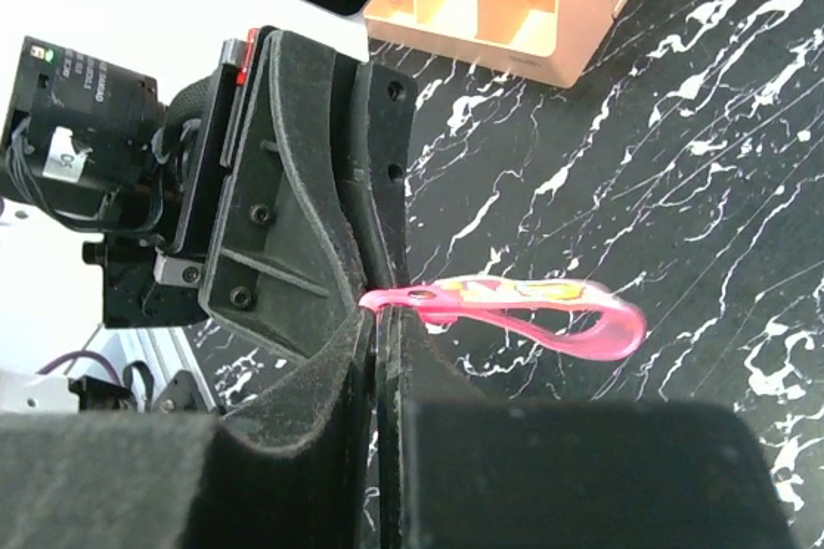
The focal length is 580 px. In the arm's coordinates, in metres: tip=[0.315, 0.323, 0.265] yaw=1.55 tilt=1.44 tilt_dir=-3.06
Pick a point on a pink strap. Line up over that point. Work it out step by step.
Pink strap: at (471, 295)
Where the gripper would land: (653, 454)
Error right in the picture: about 0.015 m (measured parallel to the ground, though from here the point appears left of the landing spot)
Error up in the picture: about 0.009 m
Picture right, in the arm's axes = (cos(yaw), sin(yaw)) = (cos(1.55), sin(1.55)) = (0.021, 1.000)
Picture up, in the arm's axes = (-sin(yaw), cos(yaw)) = (-1.000, 0.021)
Move = error right * picture right + error up * picture up = 0.015 * (0.021, 1.000) + 0.009 * (-1.000, 0.021) = (-0.009, 0.015) m
Target = tip + move = (0.315, 0.323) + (-0.009, 0.015) = (0.306, 0.338) m
Length of the move = sqrt((-0.009)^2 + 0.015^2) = 0.017 m
Lined up before moving (within 0.02 m)? 0.017 < 0.02, so yes
